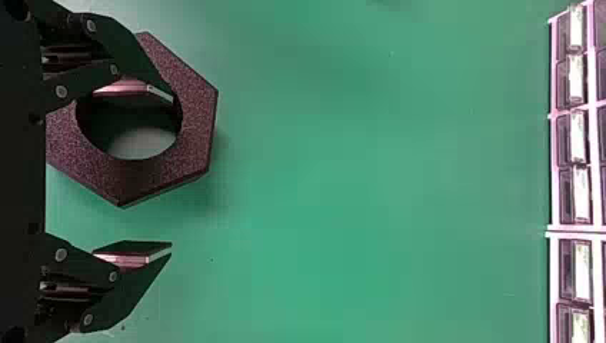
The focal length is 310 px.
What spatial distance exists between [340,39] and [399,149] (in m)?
0.12

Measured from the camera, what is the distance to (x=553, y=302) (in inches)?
14.75

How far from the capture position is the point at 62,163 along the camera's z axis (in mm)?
159

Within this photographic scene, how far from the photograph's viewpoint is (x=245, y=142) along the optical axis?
244 mm

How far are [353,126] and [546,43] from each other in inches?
15.35

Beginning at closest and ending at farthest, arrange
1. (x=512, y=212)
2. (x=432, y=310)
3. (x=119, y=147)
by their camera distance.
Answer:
1. (x=119, y=147)
2. (x=432, y=310)
3. (x=512, y=212)

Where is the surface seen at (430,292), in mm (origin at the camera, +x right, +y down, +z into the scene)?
(126, 118, 306)

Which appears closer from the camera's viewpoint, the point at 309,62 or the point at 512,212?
the point at 309,62

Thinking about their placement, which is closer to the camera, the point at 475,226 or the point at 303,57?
the point at 303,57

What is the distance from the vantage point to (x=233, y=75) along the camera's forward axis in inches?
9.71

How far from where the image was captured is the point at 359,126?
0.959 feet

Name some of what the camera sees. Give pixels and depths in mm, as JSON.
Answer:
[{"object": "nut", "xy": [196, 113], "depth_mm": 187}]

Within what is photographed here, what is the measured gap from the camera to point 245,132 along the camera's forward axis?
24.5cm

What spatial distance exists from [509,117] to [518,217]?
0.420ft

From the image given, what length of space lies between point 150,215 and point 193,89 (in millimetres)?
91

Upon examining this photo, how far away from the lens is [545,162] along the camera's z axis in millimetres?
419

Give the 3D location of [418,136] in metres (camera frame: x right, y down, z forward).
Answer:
(0.119, -0.040, 0.322)

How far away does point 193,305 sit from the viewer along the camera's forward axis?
21.4cm
